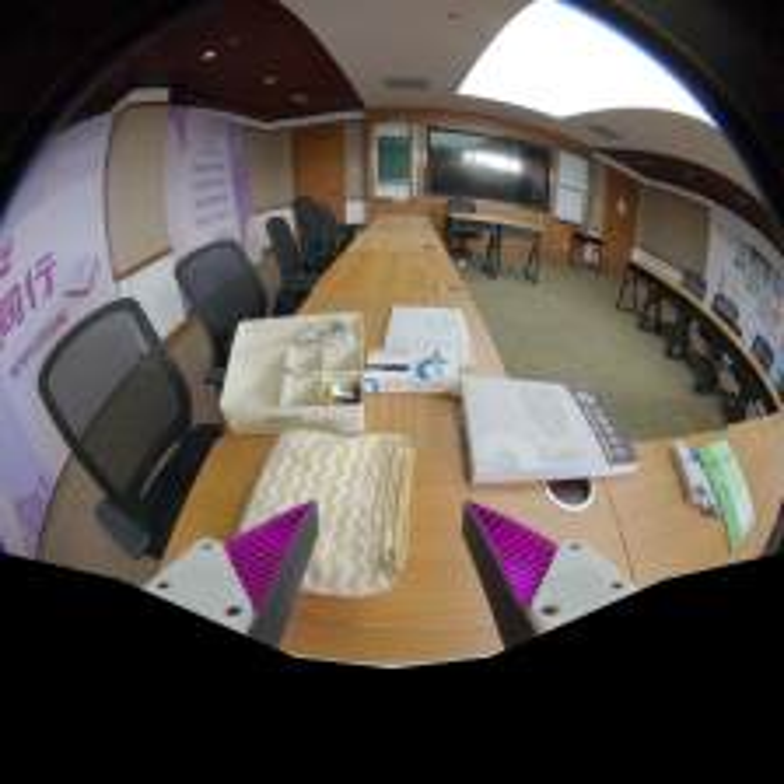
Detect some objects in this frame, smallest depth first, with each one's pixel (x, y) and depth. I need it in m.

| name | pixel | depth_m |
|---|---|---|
| yellow striped cloth | [358, 484] | 0.295 |
| thick white book | [512, 428] | 0.416 |
| white organizer box | [281, 372] | 0.474 |
| white paper | [418, 330] | 0.673 |
| black mesh chair | [218, 281] | 1.048 |
| black mesh chair | [295, 281] | 1.531 |
| black mesh chair | [320, 246] | 2.199 |
| black mesh chair | [344, 232] | 2.306 |
| wooden door | [316, 148] | 3.844 |
| black mesh chair | [460, 204] | 3.888 |
| large black screen | [505, 169] | 3.942 |
| white board | [568, 204] | 4.201 |

